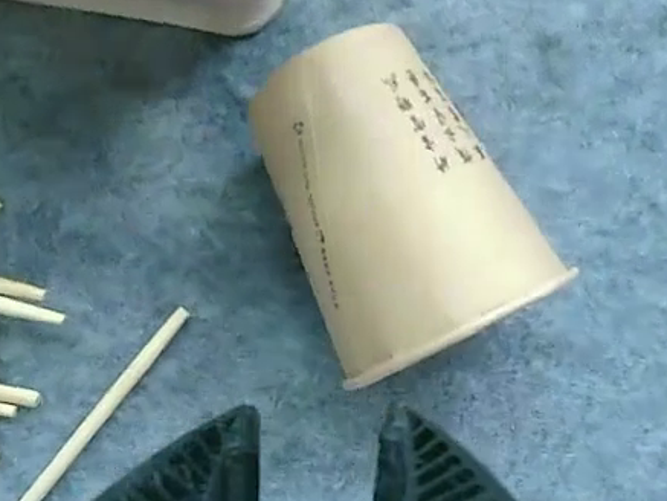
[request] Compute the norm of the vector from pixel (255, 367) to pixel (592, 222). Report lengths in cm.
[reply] 12.7 centimetres.
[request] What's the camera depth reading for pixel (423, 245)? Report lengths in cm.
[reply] 17.5 centimetres.
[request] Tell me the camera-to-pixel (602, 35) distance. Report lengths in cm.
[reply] 24.8 centimetres.
